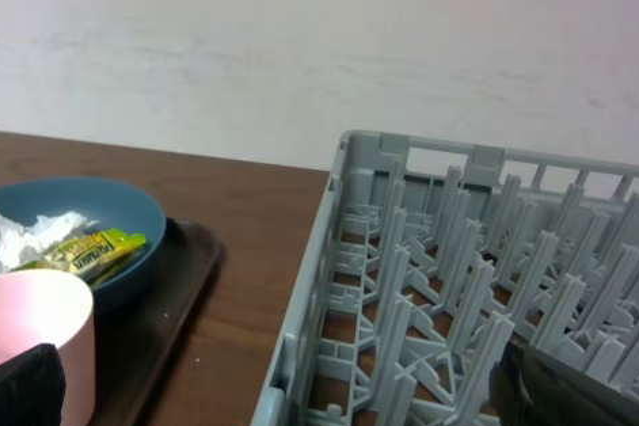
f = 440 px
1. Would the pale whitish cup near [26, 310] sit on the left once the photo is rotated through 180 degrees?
No
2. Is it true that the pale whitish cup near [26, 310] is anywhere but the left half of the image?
No
